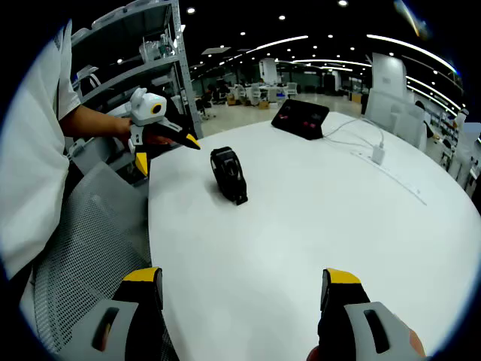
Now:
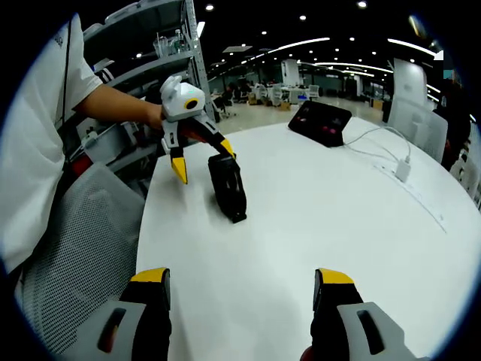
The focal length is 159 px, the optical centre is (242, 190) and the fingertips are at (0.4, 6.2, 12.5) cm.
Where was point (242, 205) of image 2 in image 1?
[243, 190]
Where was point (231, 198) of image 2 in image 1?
[232, 184]
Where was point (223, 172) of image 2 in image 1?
[225, 163]
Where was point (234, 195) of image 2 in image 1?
[235, 182]
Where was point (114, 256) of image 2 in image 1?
[124, 249]
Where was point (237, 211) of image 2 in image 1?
[240, 195]
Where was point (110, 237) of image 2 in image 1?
[118, 232]
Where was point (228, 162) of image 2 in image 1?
[228, 154]
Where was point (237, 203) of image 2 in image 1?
[239, 188]
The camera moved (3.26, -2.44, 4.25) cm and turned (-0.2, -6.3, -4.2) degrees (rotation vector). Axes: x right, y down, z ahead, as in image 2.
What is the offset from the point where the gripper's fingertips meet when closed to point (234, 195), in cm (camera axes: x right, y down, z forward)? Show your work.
Same point in image 1: (235, 182)
Lens distortion: small
Without the rotation = (235, 182) rotated by (0.2, 6.3, 4.2) degrees = (253, 182)
Parallax in x = 253 - 234 = 19 px
Pixels from centre = 253 - 242 = 11 px
Depth = (focal length · move right - pixels from centre · move ahead) / parallax = (159 · 3.26 - 11 · 4.25) / 19 = (518.34 - 46.75) / 19 = 471.59 / 19 = 24.8 cm
Right of the camera = (x - centre x) · depth / focal length = (234 - 242) · 24.8 / 159 = -1.2 cm
Down from the camera = (y - centre y) · depth / focal length = (195 - 190) · 24.8 / 159 = 0.8 cm
From the fingertips = (right, down, depth) - fingertips = (-1.2, 0.8, 24.8) - (0.4, 6.2, 12.5) = (-1.6, -5.4, 12.3) cm
Between the fingers? no
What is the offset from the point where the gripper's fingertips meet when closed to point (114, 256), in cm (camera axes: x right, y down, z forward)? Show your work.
Same point in image 1: (124, 249)
Lens distortion: too large to triangulate
Depth by eye ≈ 19.4 cm
Right of the camera ≈ -22.4 cm
Down from the camera ≈ 11.5 cm
From the fingertips = (right, down, depth) - fingertips = (-22.4, 11.5, 19.4) - (0.4, 6.2, 12.5) = (-22.8, 5.3, 6.9) cm
Between the fingers? no
